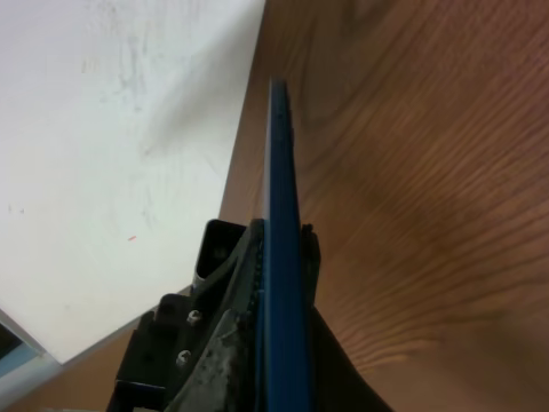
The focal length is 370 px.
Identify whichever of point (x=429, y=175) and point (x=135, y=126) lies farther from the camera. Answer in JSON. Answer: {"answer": "point (x=135, y=126)"}
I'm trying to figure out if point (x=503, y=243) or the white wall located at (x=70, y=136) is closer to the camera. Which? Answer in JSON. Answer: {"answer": "point (x=503, y=243)"}
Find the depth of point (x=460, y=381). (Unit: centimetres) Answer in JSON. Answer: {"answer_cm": 38.9}
